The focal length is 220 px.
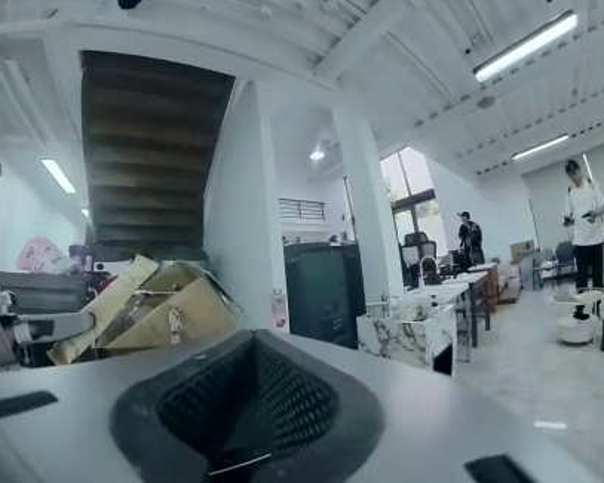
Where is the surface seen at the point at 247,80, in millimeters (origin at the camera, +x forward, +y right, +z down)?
(1709, -454, -1472)

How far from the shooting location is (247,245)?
5.527ft

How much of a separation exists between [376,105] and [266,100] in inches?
57.43

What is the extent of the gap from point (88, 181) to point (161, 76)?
1.309 m

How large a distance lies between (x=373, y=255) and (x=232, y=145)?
1.632 m

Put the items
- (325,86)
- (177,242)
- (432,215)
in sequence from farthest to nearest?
(432,215) → (177,242) → (325,86)

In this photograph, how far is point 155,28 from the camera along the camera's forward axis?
0.887m

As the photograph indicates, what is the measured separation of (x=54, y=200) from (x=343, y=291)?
4.616 metres

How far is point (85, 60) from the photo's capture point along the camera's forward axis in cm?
88.0

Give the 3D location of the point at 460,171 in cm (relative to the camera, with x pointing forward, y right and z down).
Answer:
(451.0, 358.7, -146.5)

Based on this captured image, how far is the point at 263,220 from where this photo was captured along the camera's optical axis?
58.24 inches

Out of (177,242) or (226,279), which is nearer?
(226,279)

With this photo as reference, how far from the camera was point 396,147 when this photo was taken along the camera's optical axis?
285.81 inches

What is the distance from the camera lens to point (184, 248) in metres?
1.851

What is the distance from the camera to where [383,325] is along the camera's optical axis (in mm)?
1291

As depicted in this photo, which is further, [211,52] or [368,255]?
[368,255]

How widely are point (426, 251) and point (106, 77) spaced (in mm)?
4067

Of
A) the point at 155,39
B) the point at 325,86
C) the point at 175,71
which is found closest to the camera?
the point at 155,39

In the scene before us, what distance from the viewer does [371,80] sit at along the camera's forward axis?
2071 mm

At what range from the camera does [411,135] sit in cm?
304.4

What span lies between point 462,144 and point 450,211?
2747mm

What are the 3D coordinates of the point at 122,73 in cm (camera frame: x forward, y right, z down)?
(113.1, -137.7, -134.0)
